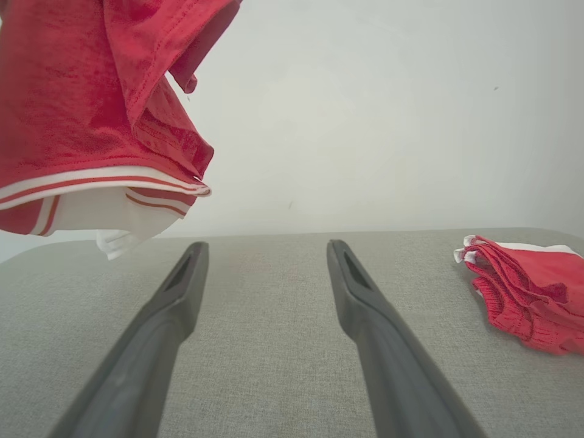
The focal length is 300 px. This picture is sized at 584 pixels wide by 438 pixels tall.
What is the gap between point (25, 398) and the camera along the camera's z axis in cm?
25.0

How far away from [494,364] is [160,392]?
0.290 meters

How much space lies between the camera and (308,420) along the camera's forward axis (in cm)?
21.9

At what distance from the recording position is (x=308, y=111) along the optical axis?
0.601 metres

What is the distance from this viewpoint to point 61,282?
0.426 meters

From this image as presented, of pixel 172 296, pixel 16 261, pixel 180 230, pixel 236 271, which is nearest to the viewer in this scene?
pixel 172 296

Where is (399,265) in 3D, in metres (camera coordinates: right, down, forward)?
(0.144, 0.062, 0.396)

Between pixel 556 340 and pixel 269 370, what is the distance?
0.810 feet

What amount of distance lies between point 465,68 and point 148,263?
63.3 cm

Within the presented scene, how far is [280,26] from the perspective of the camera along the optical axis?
55.6 cm

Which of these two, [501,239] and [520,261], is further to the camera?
[501,239]

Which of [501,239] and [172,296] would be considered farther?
[501,239]

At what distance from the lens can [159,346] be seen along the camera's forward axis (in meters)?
0.068

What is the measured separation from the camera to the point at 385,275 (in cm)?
37.6

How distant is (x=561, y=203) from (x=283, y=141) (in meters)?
0.571

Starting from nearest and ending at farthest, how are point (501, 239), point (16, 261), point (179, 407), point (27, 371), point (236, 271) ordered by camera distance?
1. point (179, 407)
2. point (27, 371)
3. point (236, 271)
4. point (501, 239)
5. point (16, 261)

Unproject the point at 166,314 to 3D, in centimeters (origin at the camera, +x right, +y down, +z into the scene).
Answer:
(-3.3, 2.5, 7.6)

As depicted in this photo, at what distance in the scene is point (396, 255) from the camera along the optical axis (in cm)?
42.3

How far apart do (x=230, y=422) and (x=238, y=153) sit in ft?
1.734

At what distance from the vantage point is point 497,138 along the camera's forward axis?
1.880ft

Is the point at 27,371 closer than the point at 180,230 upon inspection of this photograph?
Yes

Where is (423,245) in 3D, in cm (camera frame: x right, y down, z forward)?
(19.7, 3.9, 44.8)

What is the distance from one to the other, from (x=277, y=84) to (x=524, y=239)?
505mm
